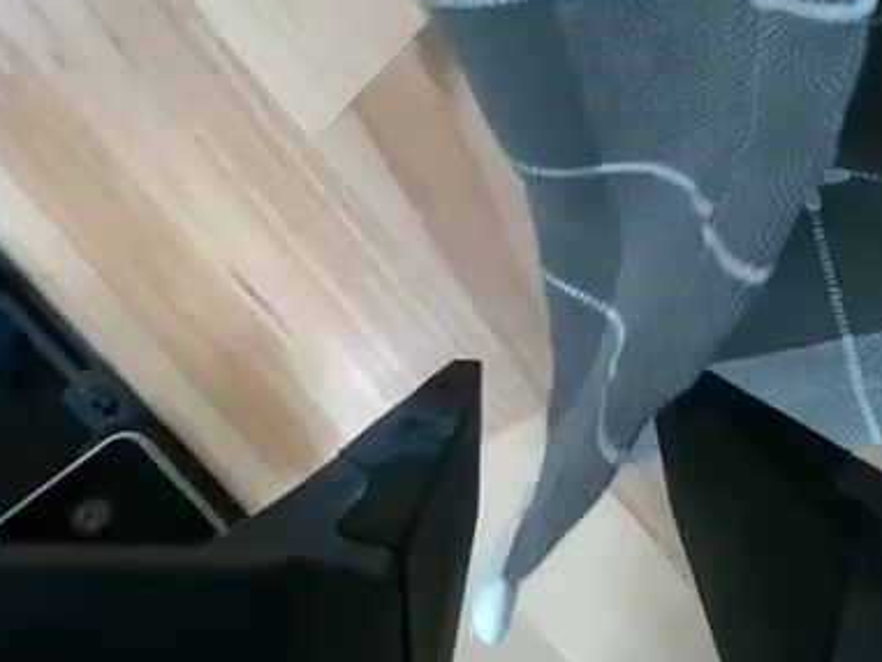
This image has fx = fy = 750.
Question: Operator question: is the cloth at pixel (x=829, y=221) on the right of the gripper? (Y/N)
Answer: Y

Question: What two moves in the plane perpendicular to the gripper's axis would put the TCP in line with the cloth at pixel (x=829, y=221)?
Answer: 0.039 m to the right / 0.022 m up

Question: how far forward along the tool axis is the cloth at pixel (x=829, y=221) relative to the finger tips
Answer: approximately 0.016 m

